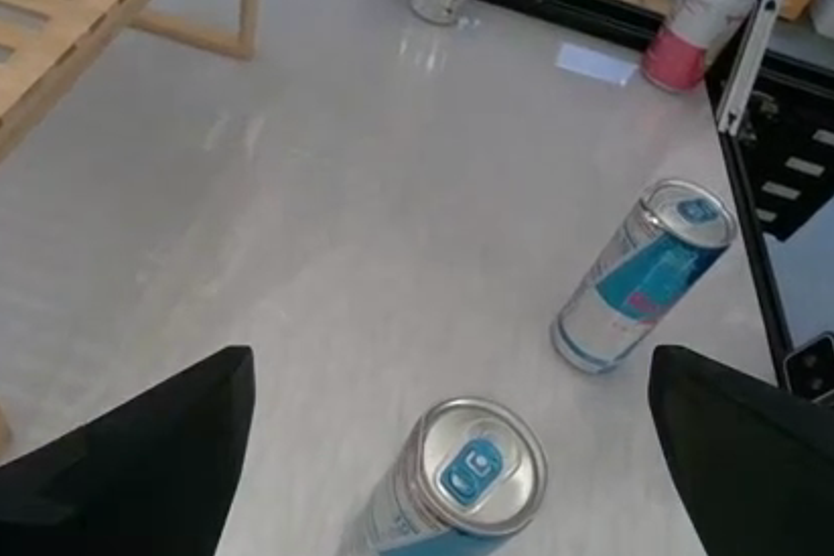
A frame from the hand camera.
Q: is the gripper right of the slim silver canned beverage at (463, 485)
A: no
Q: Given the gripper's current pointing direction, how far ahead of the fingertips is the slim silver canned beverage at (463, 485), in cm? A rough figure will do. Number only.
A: 9
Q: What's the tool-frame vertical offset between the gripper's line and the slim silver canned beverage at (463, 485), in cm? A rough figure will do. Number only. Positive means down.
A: 10
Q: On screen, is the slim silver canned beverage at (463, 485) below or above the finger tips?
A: below
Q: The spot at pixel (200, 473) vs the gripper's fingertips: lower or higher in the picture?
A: lower
